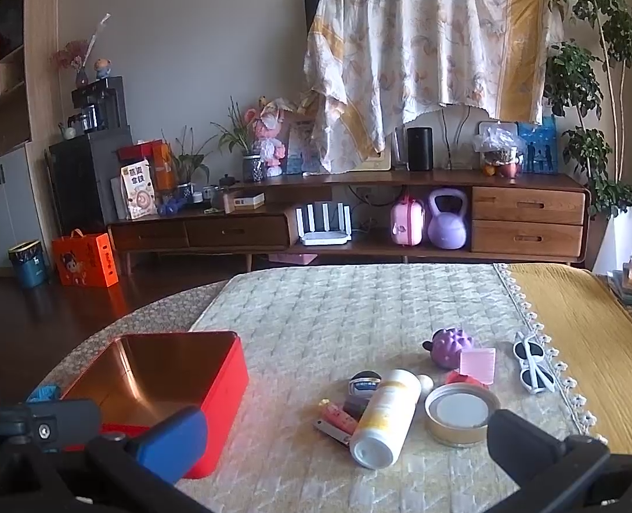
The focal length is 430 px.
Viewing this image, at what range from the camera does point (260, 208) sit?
6.997 feet

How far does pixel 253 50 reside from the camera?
6.953 ft

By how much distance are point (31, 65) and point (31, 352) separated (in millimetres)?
2003

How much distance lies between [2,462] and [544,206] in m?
1.89

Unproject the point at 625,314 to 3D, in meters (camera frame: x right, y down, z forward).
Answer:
(0.489, 0.078, 0.553)

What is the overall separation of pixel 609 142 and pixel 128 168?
2.48 meters

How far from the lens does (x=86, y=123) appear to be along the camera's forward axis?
2.39 m

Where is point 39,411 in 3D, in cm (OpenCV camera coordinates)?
(-10.5, 5.4, 13.0)

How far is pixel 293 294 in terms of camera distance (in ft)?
2.47

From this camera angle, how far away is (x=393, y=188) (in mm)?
2174

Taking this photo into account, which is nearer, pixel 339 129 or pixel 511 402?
pixel 511 402

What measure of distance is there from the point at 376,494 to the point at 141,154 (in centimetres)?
249.1

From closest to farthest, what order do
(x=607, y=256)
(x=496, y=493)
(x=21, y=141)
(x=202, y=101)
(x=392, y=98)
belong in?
(x=496, y=493) < (x=607, y=256) < (x=392, y=98) < (x=202, y=101) < (x=21, y=141)

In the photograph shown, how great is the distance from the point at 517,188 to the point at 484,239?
268 millimetres

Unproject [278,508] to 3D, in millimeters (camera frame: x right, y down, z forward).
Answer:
(-36, 211, 322)

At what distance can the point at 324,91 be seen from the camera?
75.05 inches

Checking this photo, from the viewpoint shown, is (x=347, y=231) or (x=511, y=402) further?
(x=347, y=231)

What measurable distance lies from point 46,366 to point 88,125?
60.98 inches

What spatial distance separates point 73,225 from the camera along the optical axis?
2.50m

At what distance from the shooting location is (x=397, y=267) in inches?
32.38

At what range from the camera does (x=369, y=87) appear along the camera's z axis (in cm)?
191.3

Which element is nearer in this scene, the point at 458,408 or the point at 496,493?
the point at 496,493

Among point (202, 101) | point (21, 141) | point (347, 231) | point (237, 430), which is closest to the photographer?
point (237, 430)
